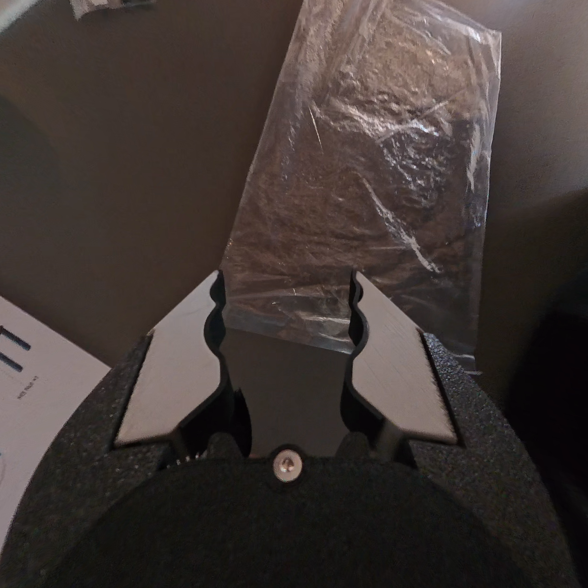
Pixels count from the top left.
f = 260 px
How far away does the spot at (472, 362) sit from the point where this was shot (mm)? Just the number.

172

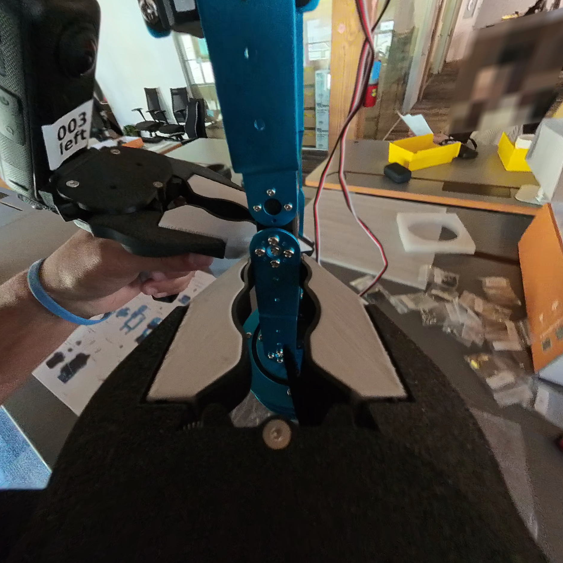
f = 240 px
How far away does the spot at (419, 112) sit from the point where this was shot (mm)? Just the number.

4869

